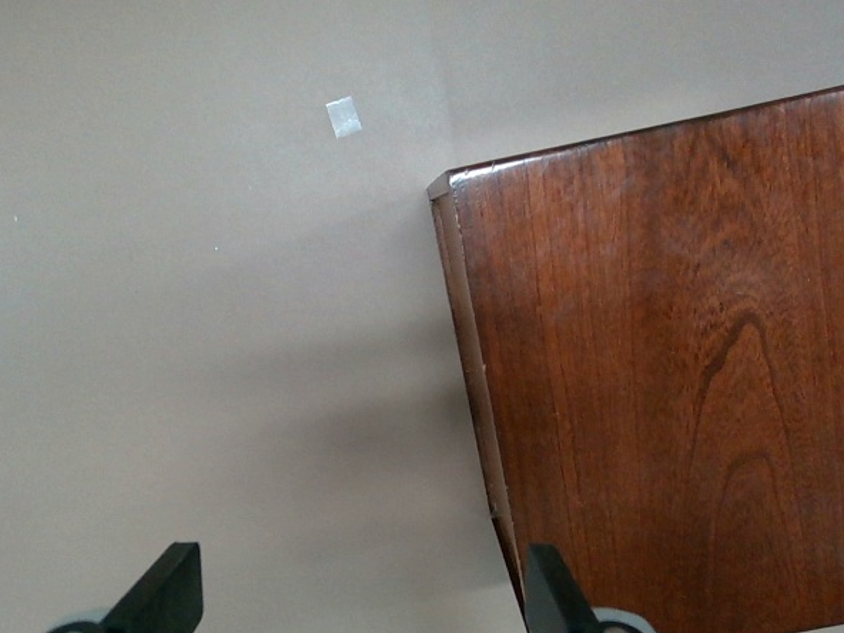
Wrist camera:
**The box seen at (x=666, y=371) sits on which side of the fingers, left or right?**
Right.

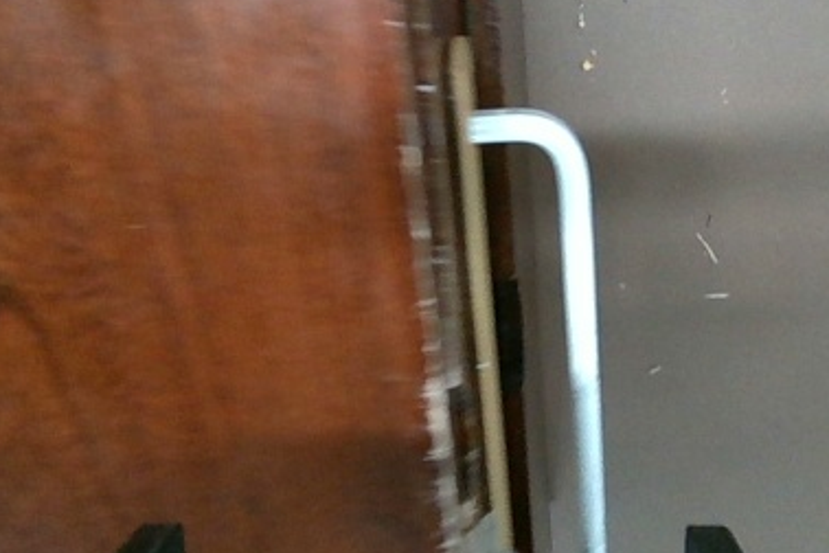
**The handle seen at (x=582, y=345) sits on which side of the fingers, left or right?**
Right.

